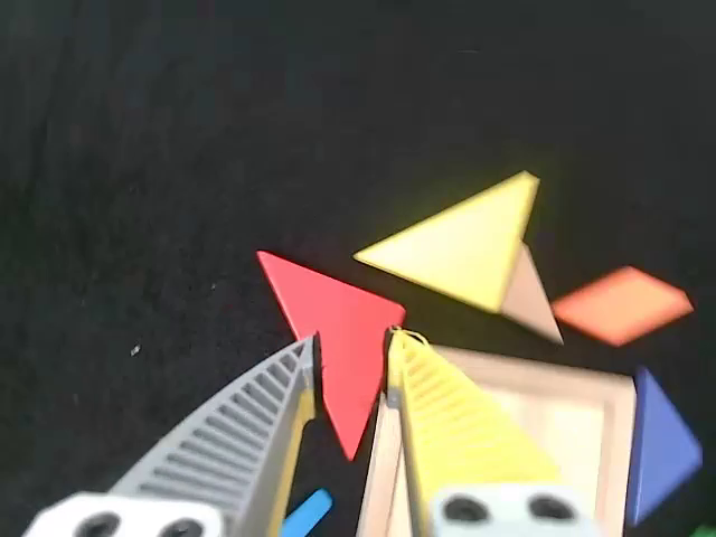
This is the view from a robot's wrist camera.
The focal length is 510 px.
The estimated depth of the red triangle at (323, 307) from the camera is 21.6 centimetres.
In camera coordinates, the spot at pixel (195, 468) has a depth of 8.2 centimetres.
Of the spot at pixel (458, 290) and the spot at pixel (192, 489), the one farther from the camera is the spot at pixel (458, 290).
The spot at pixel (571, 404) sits 23.3 centimetres from the camera.
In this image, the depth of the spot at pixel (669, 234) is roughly 25.1 centimetres.
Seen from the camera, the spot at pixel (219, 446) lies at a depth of 8.8 centimetres.
